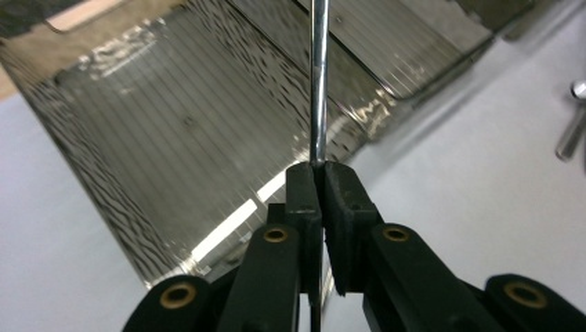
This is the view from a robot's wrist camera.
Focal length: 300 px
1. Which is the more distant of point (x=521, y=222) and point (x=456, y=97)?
point (x=456, y=97)
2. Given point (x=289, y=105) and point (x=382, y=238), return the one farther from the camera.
point (x=289, y=105)
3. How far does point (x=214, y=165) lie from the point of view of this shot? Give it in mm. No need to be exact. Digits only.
260
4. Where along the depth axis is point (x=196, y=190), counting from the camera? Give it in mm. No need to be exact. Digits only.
252
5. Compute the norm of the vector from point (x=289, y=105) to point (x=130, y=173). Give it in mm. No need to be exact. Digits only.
148
